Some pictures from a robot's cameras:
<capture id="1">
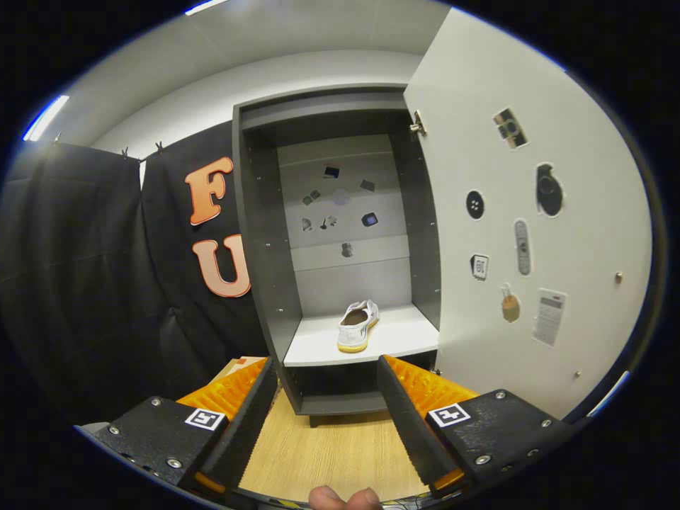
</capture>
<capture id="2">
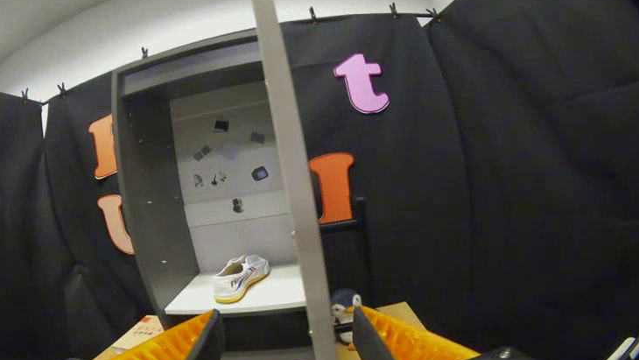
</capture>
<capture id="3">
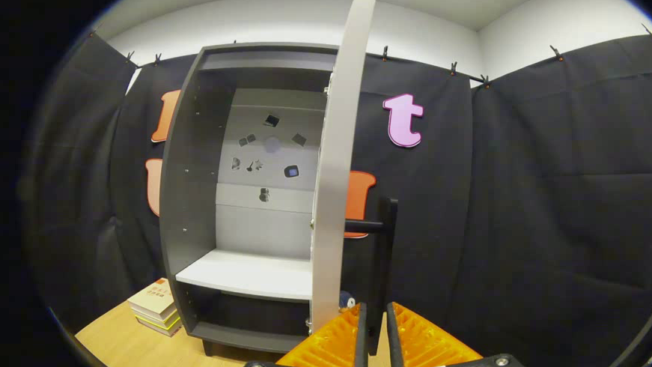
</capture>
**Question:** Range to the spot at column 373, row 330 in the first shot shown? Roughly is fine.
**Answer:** I'd estimate 53cm.

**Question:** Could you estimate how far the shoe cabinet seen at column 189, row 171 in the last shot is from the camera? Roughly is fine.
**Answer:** The camera is 55cm from the shoe cabinet seen at column 189, row 171 in the last shot.

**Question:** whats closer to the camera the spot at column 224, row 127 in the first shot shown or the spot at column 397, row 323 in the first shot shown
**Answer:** Closer: the spot at column 397, row 323 in the first shot shown

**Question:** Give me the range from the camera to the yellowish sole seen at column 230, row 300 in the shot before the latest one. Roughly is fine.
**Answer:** Around 52cm.

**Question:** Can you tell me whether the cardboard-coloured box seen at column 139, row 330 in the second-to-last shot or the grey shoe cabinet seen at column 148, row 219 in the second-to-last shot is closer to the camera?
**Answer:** The grey shoe cabinet is closer to the camera.

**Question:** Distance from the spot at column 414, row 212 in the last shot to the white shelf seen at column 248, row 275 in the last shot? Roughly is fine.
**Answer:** I get 69cm.

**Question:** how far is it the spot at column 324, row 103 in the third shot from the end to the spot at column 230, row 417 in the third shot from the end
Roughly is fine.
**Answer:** I'd say 54cm.

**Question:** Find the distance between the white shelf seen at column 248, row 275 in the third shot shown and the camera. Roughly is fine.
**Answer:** I'd say 53cm.

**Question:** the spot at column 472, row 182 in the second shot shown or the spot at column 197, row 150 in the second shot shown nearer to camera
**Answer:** That would be the spot at column 197, row 150 in the second shot shown.

